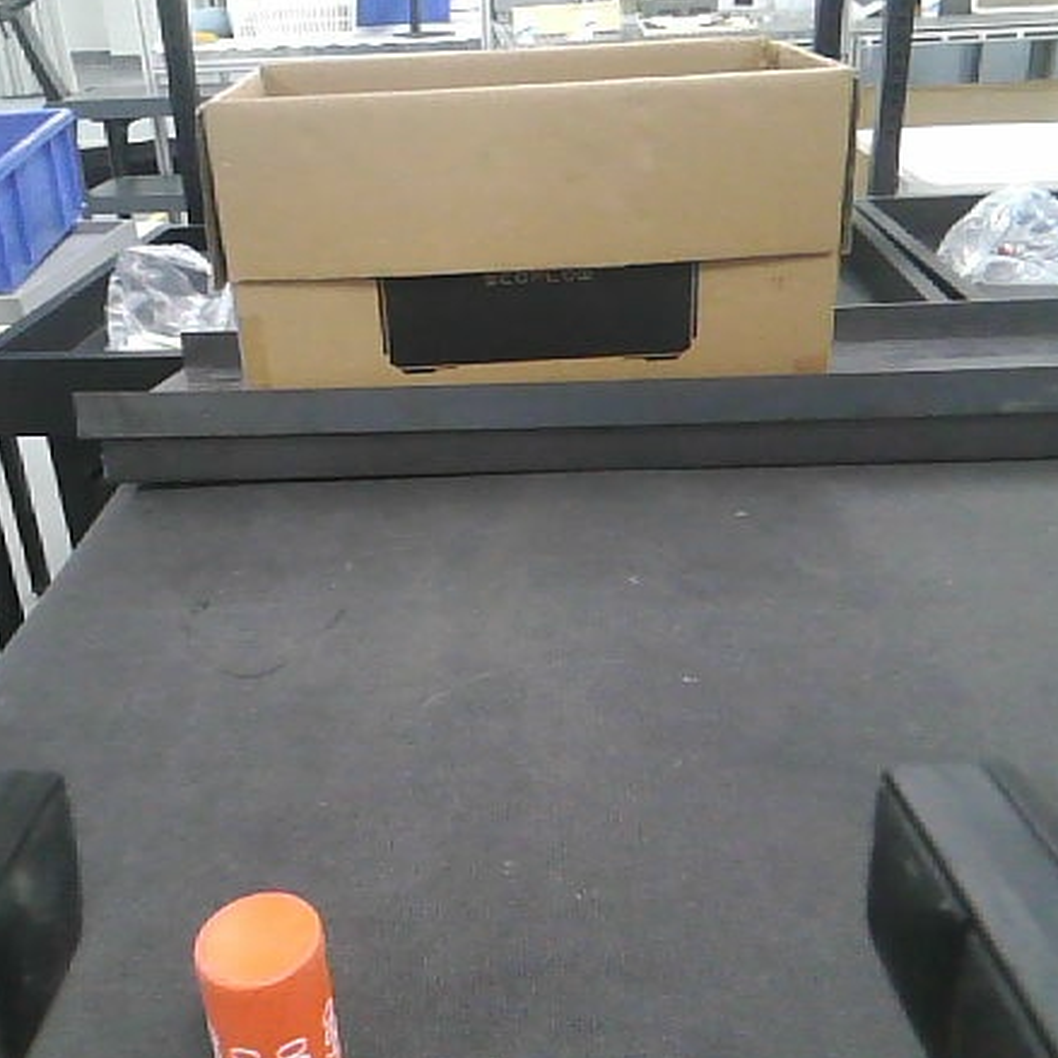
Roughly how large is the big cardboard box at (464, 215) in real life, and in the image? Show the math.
Real size: about 45.1 cm
Edge pixels: (213, 224), (844, 202)
Size in the image = sqrt((844 - 213)^2 + (224 - 202)^2) = 631 px
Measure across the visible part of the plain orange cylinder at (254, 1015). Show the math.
Real size: about 4.3 cm
Edge pixels: (209, 1023), (333, 1003)
Size in the image = sqrt((333 - 209)^2 + (1023 - 1003)^2) = 126 px
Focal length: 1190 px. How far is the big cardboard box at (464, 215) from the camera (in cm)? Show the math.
Depth = focal length * real size / size in the image = 1190 * 45.1 / 631 = 85.1 cm
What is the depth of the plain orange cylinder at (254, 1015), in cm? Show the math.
Depth = focal length * real size / size in the image = 1190 * 4.3 / 126 = 40.6 cm
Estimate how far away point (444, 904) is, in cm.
53.5
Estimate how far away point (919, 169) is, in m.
2.059
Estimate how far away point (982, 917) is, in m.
0.086
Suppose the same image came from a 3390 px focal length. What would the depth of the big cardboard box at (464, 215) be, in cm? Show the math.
Depth = focal length * real size / size in the image = 3390 * 45.1 / 631 = 242.3 cm
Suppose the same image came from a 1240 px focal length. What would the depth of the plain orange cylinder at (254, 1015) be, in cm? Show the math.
Depth = focal length * real size / size in the image = 1240 * 4.3 / 126 = 42.3 cm
